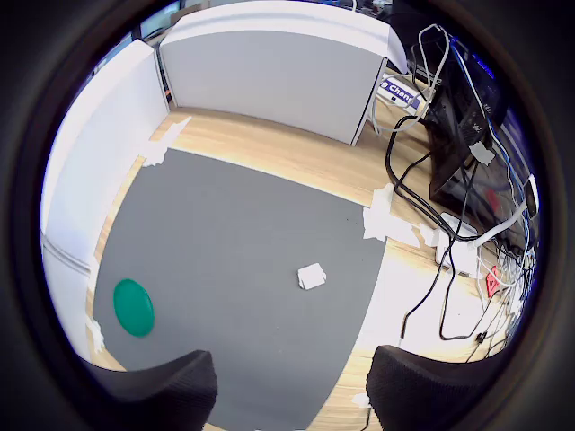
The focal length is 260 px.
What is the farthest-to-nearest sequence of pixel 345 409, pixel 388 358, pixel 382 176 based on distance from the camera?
pixel 382 176 → pixel 345 409 → pixel 388 358

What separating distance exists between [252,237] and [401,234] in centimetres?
19.6

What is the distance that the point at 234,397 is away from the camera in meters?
0.228

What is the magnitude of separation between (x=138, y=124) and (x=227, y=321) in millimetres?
342

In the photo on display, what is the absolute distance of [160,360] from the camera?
0.236m

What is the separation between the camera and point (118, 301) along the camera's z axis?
25.6 centimetres

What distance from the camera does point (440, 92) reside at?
11.71 inches

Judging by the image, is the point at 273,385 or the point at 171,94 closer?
the point at 273,385

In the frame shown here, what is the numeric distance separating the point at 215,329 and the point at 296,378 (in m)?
0.115

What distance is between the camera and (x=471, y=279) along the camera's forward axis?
0.966ft

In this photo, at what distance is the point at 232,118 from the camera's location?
381 millimetres

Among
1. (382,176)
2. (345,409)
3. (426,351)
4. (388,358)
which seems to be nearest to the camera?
(388,358)

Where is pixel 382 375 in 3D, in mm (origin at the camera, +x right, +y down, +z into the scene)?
(33, 55, 66)

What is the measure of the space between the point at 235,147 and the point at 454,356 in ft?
1.658

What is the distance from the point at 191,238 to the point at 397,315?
0.927ft

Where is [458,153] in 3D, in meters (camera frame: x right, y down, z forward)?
(0.234, -0.097, 0.252)

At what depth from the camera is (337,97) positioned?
0.285 metres

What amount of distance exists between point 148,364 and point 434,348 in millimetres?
419

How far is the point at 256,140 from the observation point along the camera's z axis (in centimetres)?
36.4

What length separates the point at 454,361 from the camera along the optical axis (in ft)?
0.780

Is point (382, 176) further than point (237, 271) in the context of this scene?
Yes

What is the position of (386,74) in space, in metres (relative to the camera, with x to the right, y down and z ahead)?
(0.243, -0.372, 0.468)

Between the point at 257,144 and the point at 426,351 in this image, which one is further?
the point at 257,144
